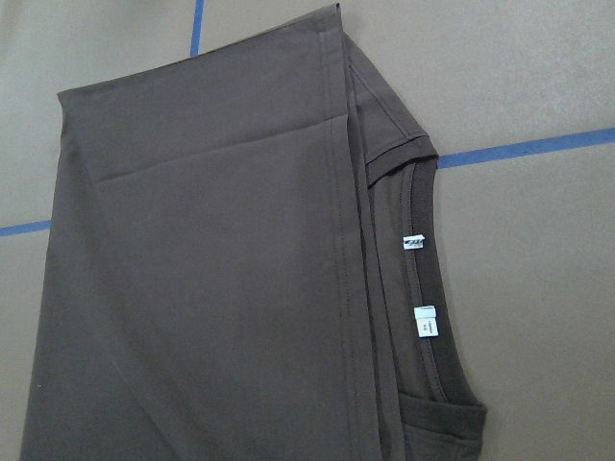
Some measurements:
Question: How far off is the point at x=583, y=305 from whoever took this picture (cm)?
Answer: 26.0

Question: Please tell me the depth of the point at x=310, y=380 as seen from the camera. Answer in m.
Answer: 0.306

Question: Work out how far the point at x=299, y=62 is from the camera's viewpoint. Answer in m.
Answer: 0.400

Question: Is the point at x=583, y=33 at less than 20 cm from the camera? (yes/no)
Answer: No

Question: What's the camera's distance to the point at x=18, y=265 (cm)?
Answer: 45.5

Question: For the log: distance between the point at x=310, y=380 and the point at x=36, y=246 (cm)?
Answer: 33.0

